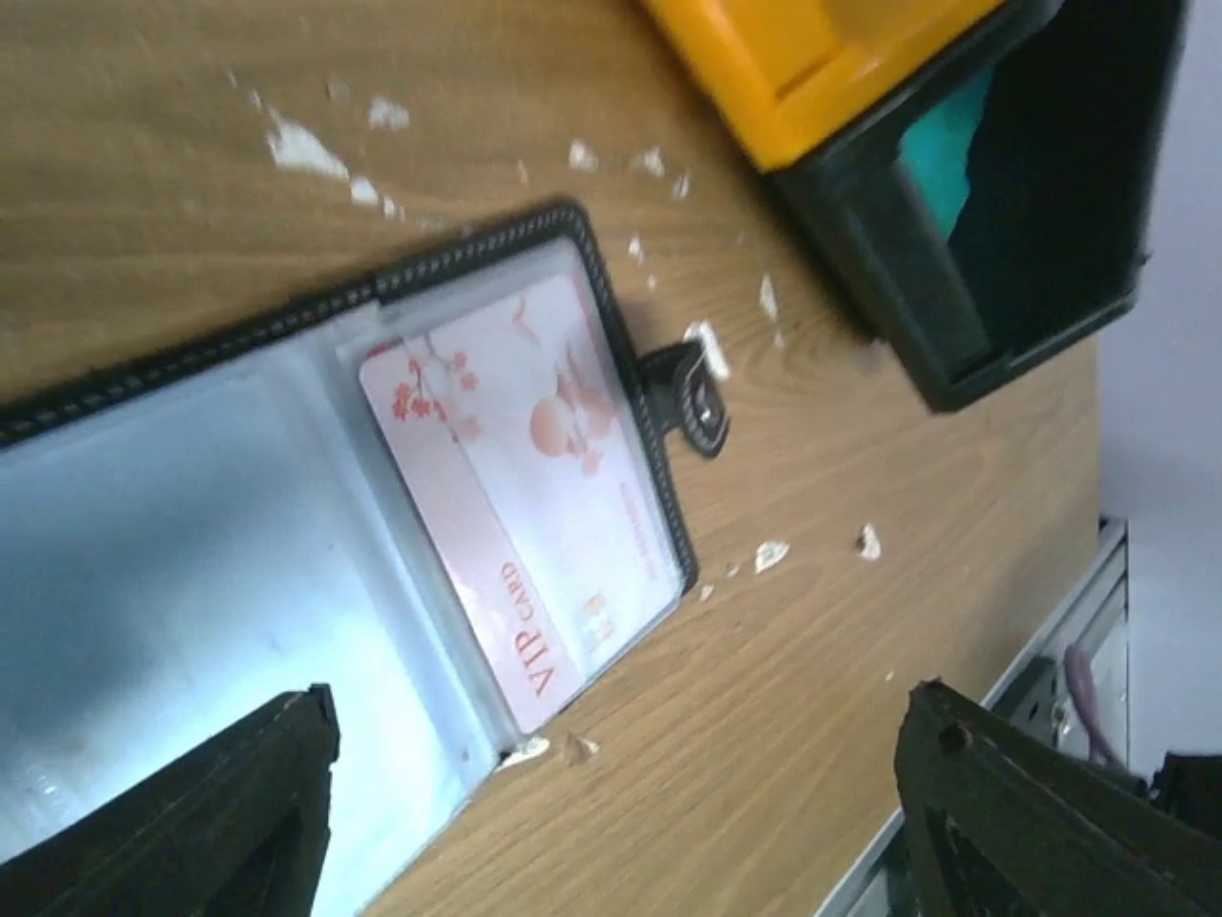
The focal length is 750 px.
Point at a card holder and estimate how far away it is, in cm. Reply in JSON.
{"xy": [388, 488], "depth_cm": 13.5}
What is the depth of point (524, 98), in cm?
16.2
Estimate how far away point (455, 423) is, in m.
0.14
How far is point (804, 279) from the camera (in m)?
0.24
